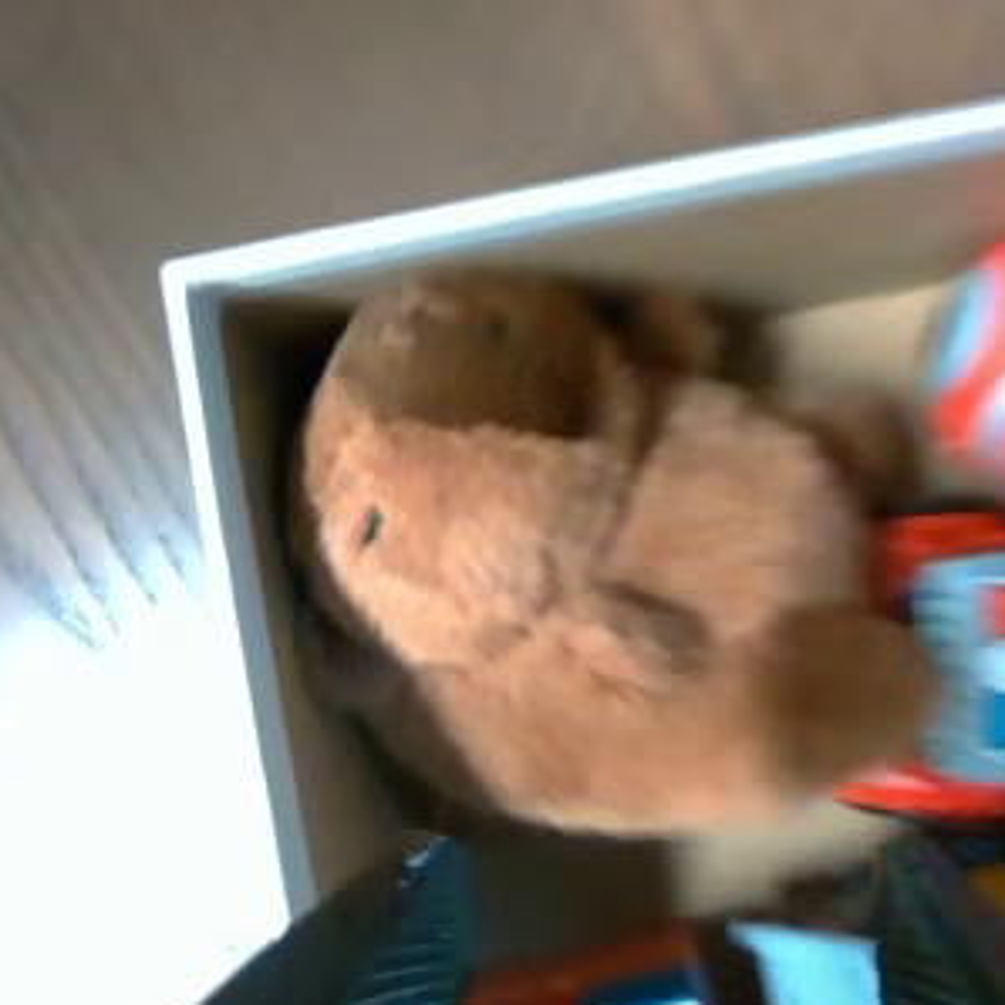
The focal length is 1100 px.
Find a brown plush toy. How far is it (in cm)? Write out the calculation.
Location: (585, 524)
Opposite edges: (322, 554), (865, 554)
Apparent size = 865 - 322 = 543 px
Physical size ≈ 8.8 cm
Distance from the camera = focal length * physical size / apparent size = 1100 * 8.8 / 543 = 17.8 cm
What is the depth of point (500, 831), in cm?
24.3
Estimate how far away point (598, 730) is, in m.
0.174
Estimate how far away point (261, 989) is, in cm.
7.0
